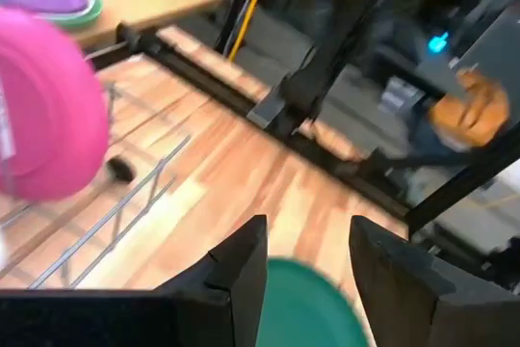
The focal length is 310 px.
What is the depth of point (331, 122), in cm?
221.1
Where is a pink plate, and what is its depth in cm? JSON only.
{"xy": [33, 105], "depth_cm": 27.9}
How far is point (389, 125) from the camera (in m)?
2.587
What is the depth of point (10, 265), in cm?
34.1
